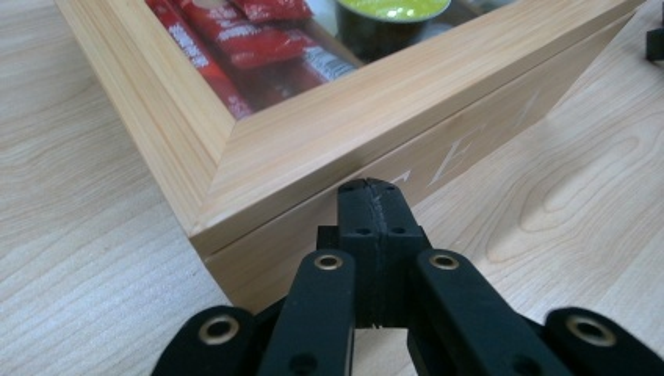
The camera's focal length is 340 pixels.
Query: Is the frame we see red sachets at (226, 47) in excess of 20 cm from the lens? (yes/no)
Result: No.
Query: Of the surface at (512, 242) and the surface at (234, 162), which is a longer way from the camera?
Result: The surface at (512, 242).
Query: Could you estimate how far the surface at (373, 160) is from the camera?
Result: 9.4 cm.
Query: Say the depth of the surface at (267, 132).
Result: 8.8 cm.
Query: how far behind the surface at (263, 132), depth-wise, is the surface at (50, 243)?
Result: 6.7 cm.
